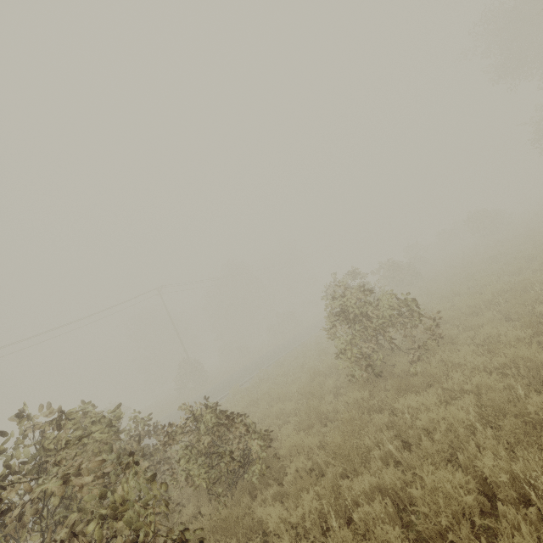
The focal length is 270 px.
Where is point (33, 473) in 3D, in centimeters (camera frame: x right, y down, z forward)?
(-369, 313, 421)

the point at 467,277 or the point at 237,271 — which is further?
the point at 237,271

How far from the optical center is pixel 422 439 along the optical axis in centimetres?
407

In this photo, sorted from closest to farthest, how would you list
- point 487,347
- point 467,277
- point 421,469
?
1. point 421,469
2. point 487,347
3. point 467,277

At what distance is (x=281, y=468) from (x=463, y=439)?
3590 millimetres

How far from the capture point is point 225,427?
226 inches

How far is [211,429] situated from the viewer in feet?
20.8

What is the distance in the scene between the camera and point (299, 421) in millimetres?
7328

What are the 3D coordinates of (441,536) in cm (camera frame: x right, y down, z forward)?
(190, 296, 303)

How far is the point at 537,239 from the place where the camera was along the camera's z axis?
1432cm

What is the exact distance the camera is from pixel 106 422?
4.98 m

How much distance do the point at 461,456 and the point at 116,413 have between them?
223 inches

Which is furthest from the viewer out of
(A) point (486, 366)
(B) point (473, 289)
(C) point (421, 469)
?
(B) point (473, 289)

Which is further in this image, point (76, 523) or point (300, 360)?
point (300, 360)

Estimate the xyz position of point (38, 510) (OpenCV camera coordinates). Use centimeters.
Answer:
(-336, 344, 392)

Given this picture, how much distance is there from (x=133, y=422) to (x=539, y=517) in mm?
7697

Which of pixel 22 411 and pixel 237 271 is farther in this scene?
pixel 237 271

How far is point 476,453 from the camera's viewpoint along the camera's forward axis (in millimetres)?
3561

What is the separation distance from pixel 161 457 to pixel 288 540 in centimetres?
464

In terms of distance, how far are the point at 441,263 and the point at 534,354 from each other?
2536 centimetres

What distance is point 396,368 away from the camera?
24.4 feet

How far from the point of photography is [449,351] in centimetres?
706
